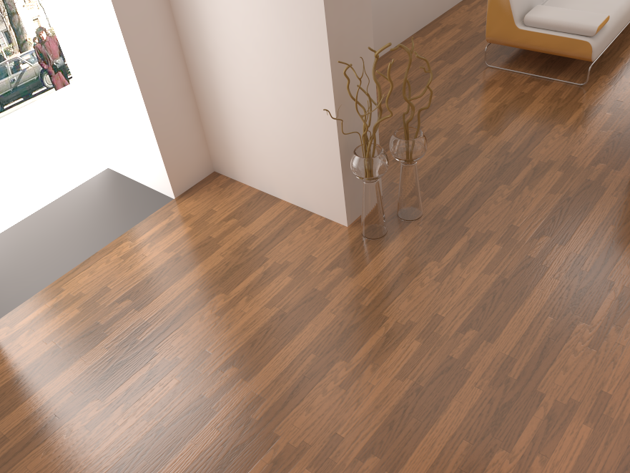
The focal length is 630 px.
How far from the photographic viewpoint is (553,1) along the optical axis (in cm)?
489

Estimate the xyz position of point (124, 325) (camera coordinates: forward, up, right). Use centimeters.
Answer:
(325, -46, -97)

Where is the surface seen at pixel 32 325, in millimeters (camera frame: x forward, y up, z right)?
(3332, -465, -1467)

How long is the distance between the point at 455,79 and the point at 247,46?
2120mm

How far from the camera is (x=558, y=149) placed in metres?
4.00

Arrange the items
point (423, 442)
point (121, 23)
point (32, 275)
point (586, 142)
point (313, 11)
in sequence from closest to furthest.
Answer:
1. point (423, 442)
2. point (313, 11)
3. point (121, 23)
4. point (586, 142)
5. point (32, 275)

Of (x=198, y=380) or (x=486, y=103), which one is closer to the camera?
(x=198, y=380)

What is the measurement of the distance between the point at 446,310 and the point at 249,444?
1.13m

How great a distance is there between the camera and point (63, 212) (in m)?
4.31

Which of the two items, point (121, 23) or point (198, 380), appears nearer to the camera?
point (198, 380)

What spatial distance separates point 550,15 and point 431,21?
141cm

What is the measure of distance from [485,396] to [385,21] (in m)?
3.51

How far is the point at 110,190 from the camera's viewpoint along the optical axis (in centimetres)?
455

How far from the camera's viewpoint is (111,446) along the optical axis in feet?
8.90

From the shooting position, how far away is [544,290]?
10.2ft

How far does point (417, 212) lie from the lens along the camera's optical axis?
3.60m

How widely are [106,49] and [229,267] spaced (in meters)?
1.39

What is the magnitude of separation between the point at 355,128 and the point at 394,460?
5.57ft

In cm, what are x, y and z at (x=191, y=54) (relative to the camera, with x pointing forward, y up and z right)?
(369, 105, -71)

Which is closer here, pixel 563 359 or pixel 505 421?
pixel 505 421

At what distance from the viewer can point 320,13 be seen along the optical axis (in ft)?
9.44

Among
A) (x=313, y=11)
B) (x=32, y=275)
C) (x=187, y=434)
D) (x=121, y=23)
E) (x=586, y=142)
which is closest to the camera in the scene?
(x=187, y=434)

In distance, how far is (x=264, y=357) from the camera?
2986 millimetres
